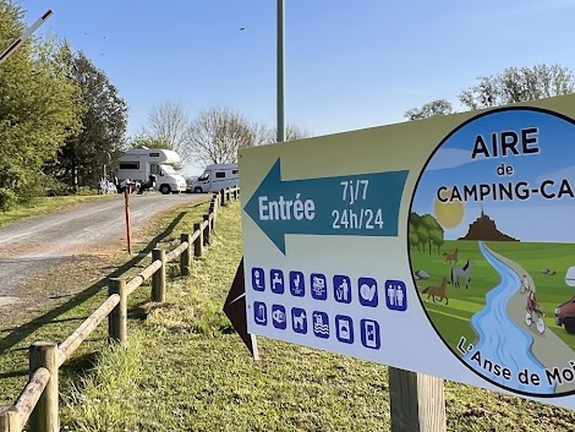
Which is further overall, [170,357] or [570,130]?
[170,357]

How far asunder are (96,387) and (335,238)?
262 centimetres

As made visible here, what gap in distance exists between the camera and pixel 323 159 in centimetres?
219

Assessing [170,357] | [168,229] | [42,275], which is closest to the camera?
[170,357]

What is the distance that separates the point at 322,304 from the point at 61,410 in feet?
7.59

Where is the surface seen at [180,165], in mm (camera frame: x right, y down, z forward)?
(-7629, -3567, 43607)

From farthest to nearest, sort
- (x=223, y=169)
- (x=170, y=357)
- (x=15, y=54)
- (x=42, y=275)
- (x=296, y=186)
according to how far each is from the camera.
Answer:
(x=223, y=169) → (x=15, y=54) → (x=42, y=275) → (x=170, y=357) → (x=296, y=186)

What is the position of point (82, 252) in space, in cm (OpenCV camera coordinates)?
(-362, 65, 1069)

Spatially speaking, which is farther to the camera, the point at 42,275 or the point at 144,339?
the point at 42,275

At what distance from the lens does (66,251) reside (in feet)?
35.6

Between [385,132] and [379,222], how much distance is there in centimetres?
27

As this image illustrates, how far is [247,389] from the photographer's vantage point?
14.3ft

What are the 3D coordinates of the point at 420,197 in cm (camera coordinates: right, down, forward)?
(37, -5, 185)

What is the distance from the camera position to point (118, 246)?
11427mm

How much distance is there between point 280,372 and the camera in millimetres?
4762

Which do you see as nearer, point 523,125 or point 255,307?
point 523,125

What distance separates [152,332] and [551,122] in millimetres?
4635

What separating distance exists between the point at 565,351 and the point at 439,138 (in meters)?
0.62

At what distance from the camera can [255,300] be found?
2488 millimetres

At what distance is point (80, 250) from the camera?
36.0ft

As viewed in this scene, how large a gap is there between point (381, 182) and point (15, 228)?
14.7 metres

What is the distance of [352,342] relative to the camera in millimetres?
2094

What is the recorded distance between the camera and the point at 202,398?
4.19 metres
